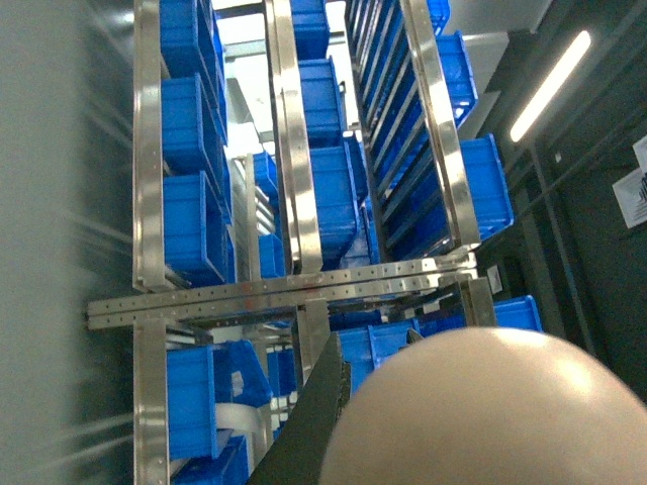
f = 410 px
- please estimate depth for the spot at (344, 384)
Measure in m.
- 0.09 m.
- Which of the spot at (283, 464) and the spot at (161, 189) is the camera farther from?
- The spot at (161, 189).
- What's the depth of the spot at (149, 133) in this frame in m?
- 1.57 m.
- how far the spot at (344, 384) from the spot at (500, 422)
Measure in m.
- 0.04 m.
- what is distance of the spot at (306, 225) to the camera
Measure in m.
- 1.45 m.
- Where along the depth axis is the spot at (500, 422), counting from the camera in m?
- 0.06 m.
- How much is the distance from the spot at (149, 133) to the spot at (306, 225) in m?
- 0.73 m.
